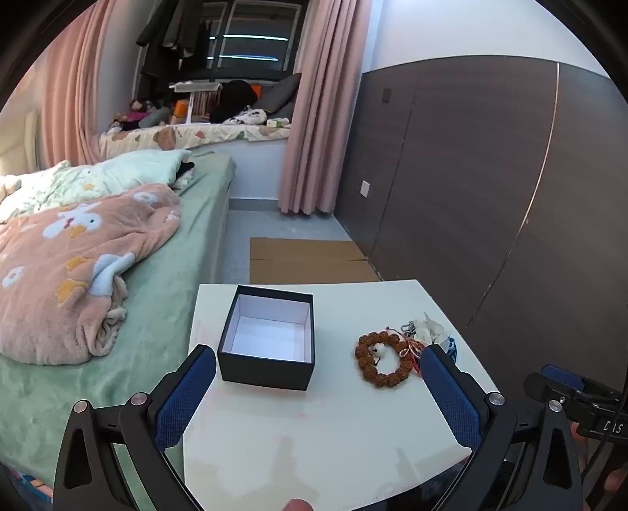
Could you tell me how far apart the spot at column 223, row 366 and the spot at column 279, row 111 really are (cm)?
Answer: 186.3 cm
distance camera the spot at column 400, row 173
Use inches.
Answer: 43.6 in
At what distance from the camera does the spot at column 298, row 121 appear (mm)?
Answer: 1419 mm
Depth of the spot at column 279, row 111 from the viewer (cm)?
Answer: 163.3 cm
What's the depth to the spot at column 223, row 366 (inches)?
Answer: 9.3 in
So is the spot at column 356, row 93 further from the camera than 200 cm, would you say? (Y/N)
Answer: N
